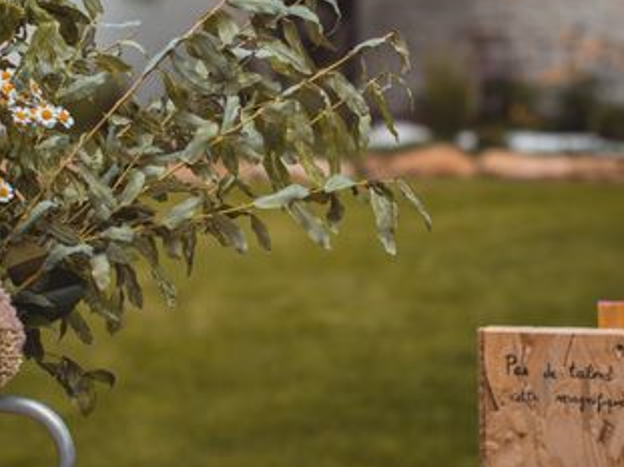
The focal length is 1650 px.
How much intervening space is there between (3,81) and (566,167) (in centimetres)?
796

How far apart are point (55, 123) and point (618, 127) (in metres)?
8.91

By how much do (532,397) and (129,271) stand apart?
0.55 metres

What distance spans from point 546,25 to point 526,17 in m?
0.16

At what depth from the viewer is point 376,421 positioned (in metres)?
4.99

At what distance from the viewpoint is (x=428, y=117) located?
1092 cm

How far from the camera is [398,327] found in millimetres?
6135

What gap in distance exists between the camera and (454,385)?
17.6 feet

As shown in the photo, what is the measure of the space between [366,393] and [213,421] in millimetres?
554

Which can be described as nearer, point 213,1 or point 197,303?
point 197,303

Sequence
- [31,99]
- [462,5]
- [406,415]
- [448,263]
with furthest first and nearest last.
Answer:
1. [462,5]
2. [448,263]
3. [406,415]
4. [31,99]

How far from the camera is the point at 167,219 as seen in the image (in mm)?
1953

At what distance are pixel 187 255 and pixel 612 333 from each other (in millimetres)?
556

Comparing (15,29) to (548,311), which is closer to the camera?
(15,29)

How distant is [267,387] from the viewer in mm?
5377

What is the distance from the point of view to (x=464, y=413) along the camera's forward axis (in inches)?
199

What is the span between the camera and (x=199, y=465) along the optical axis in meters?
4.58

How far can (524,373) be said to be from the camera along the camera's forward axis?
2156 millimetres

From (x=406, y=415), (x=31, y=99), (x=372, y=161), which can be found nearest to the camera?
(x=31, y=99)

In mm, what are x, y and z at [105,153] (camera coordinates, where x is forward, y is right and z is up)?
(2055, -258, 100)

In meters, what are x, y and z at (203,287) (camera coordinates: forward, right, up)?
(6.94, -0.46, -0.23)

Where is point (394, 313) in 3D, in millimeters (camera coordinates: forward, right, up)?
(6354, 316, -308)

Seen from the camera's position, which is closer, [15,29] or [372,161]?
[15,29]
